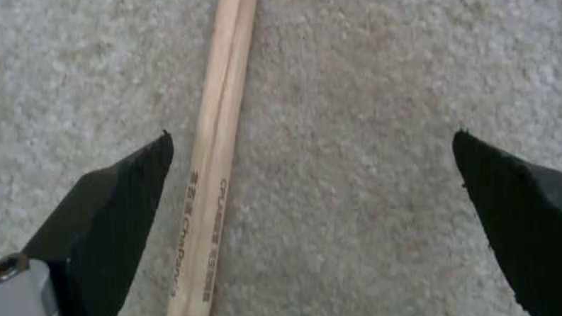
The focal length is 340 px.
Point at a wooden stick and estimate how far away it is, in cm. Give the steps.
Location: (190, 300)
Edges: (197, 130), (235, 135)
Size in the image = √((235 − 197)² + (135 − 130)²) = 38 px
True size ≈ 1.5 cm
Depth = focal length × true size / size in the image = 340 × 1.5 / 38 = 13.4 cm
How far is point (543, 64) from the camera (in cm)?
13.6
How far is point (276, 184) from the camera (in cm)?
14.2
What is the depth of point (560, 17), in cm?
13.7
